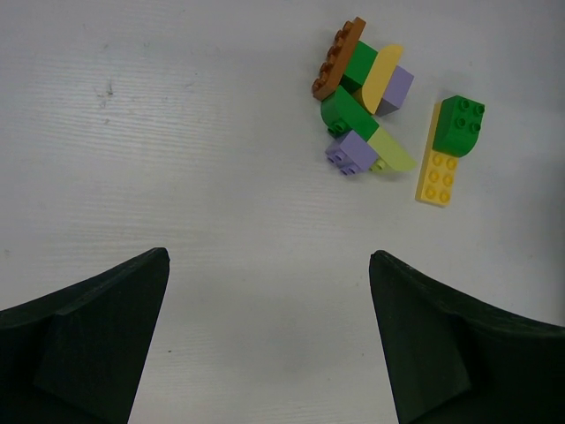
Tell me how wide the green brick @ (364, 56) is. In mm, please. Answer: About 18 millimeters.
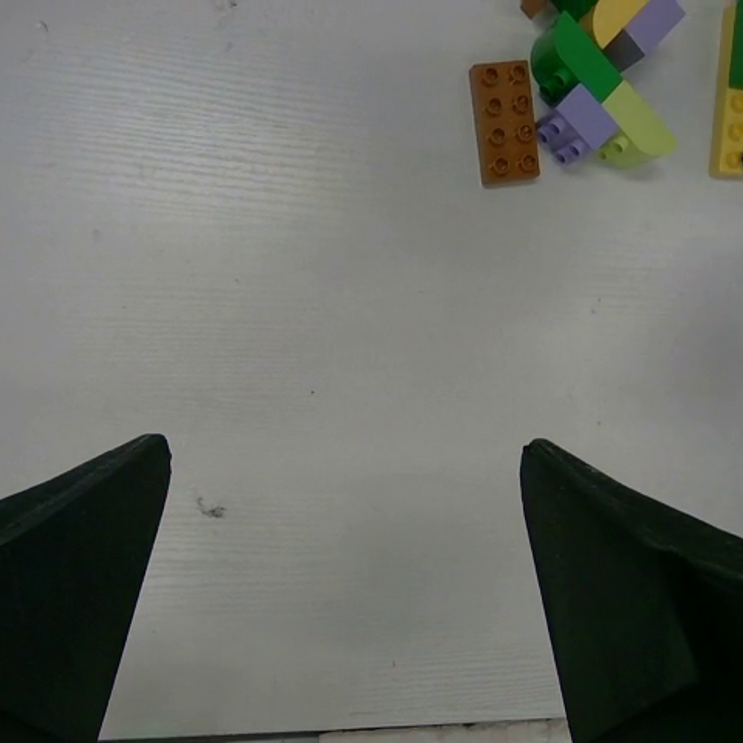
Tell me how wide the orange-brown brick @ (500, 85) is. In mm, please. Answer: About 33 millimeters.
